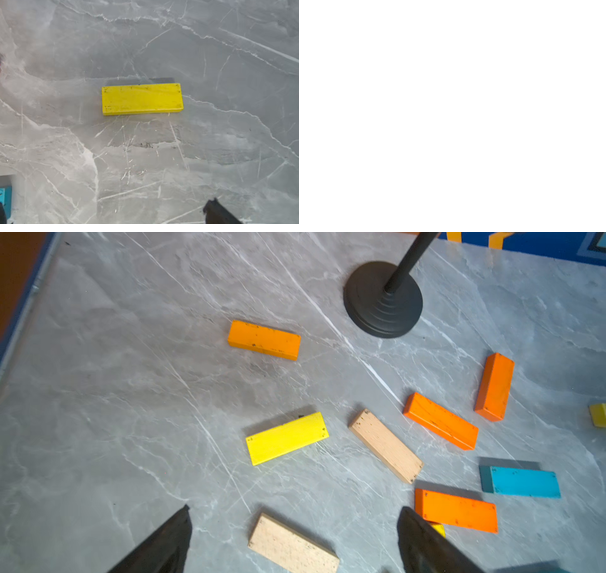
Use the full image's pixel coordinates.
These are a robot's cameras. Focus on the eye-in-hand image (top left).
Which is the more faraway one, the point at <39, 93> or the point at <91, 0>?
As for the point at <39, 93> and the point at <91, 0>, the farther away is the point at <91, 0>.

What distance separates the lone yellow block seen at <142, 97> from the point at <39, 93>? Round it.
A straight line from the lone yellow block seen at <142, 97> to the point at <39, 93> would be 12 centimeters long.

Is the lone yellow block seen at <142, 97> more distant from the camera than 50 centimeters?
No.

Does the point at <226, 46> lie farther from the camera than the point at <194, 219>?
Yes.

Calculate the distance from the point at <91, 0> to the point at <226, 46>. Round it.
A straight line from the point at <91, 0> to the point at <226, 46> would be 19 centimeters long.

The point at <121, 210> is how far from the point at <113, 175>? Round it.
The real-world distance between the point at <113, 175> and the point at <121, 210> is approximately 3 centimeters.

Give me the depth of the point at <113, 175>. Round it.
The point at <113, 175> is at a depth of 22 centimeters.

